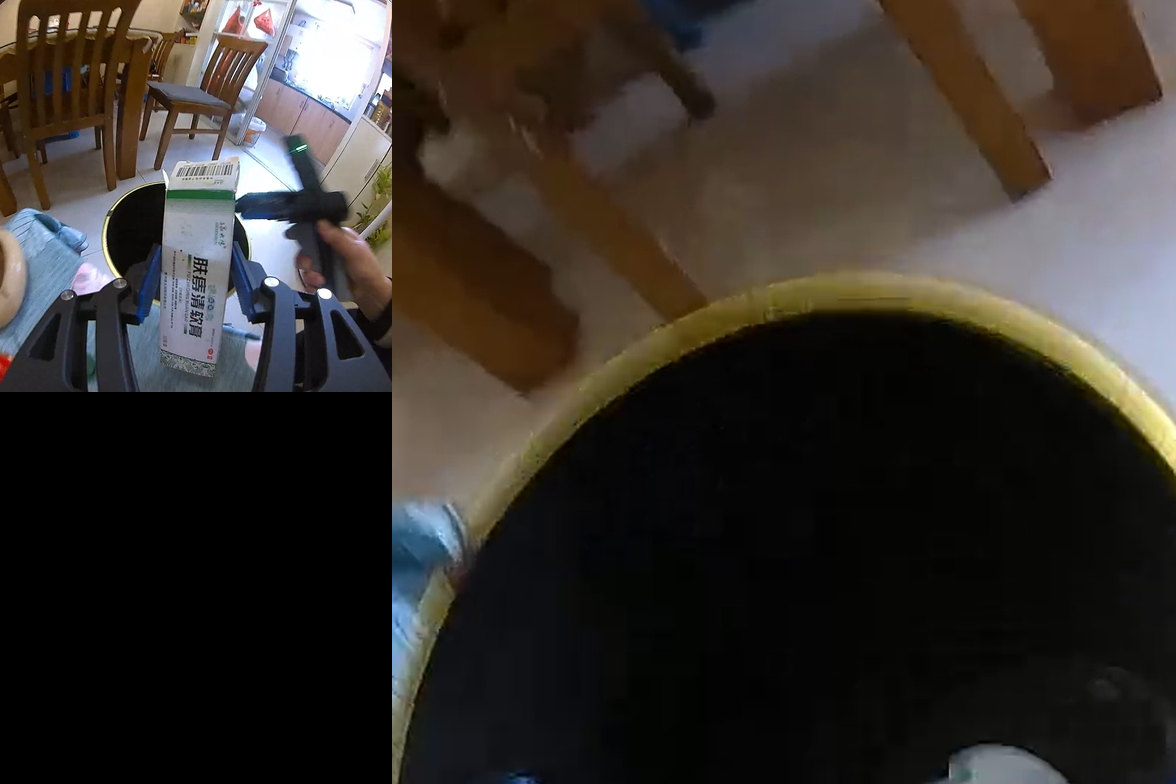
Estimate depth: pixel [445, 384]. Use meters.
1.26
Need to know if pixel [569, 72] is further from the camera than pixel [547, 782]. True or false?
true
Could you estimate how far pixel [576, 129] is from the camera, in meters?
1.43
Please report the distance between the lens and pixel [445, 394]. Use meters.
1.24
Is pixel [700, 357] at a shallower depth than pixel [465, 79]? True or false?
true
